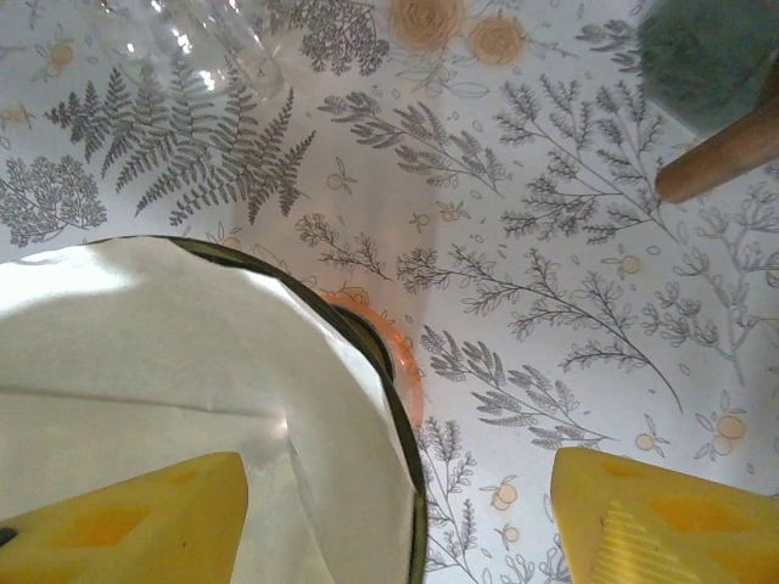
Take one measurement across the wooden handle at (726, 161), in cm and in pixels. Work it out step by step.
True size ~ 1.9 cm
Edge pixels: (712, 137), (736, 177)
Size in the image = sqrt((736 - 712)**2 + (177 - 137)**2) = 47 px
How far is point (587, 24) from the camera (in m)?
0.252
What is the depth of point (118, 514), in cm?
7.0
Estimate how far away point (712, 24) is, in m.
0.246
